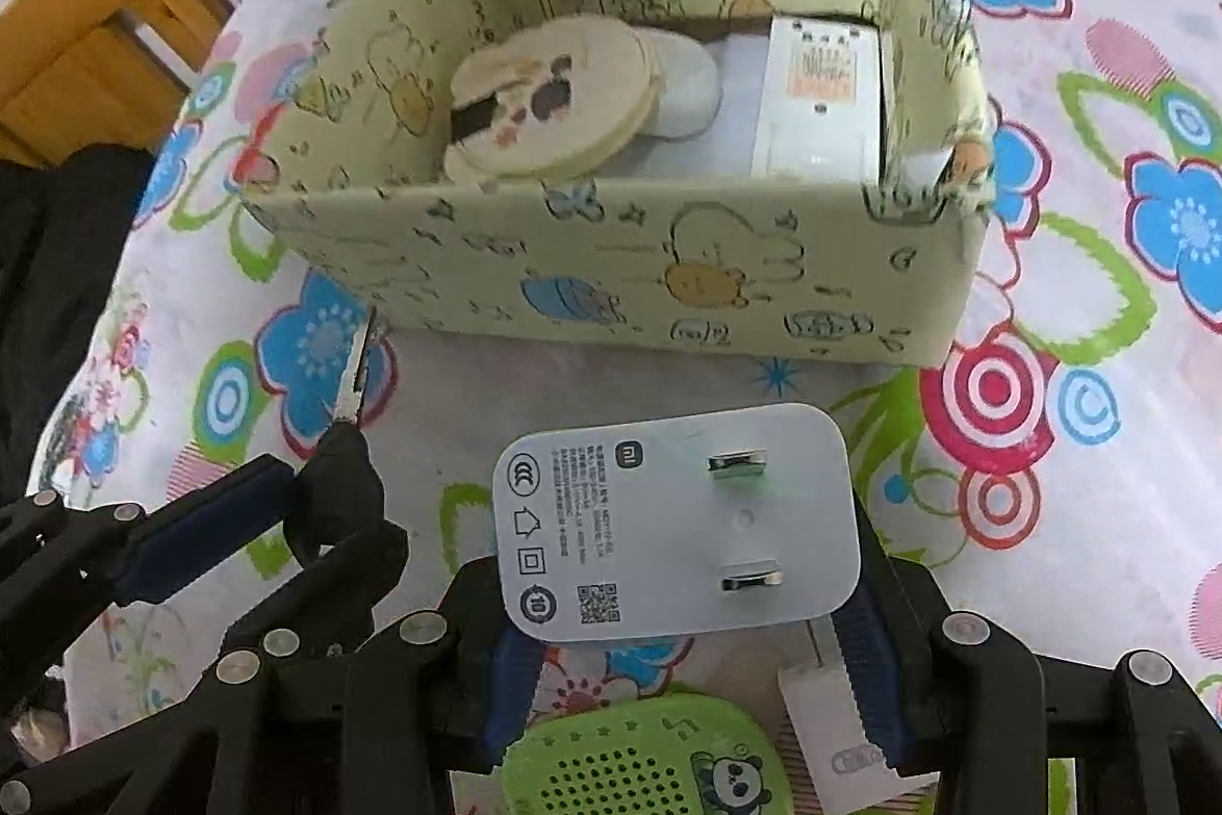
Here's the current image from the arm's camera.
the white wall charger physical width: 29 millimetres
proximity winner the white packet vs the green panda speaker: the green panda speaker
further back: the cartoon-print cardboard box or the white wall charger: the cartoon-print cardboard box
